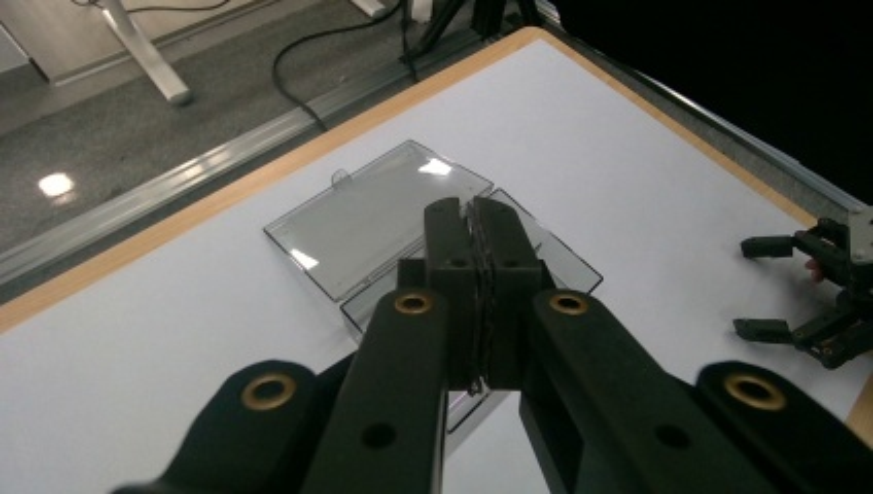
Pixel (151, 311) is 0.0 centimetres above the table.
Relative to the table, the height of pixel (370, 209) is 1.8 centimetres.
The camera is 36.4 centimetres above the table.
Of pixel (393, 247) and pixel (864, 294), pixel (393, 247) is lower.
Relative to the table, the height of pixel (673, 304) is 0.0 centimetres.
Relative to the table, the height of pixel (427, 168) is 1.8 centimetres.
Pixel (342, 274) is 3.5 centimetres above the table.
